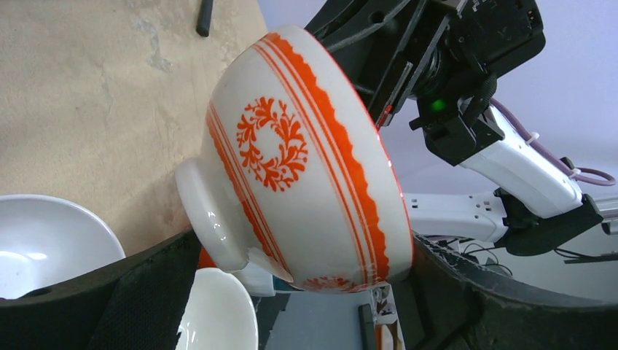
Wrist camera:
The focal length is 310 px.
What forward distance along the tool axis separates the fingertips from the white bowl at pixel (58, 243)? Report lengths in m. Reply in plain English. Moving straight along its axis, the tool tip reaches the level of the white bowl at pixel (58, 243) after 0.019 meters.
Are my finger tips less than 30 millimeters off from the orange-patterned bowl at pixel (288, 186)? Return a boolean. False
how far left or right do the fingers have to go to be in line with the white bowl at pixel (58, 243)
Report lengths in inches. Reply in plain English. Compared with the fingertips, the white bowl at pixel (58, 243) sits off to the side by 6.0 inches to the left.
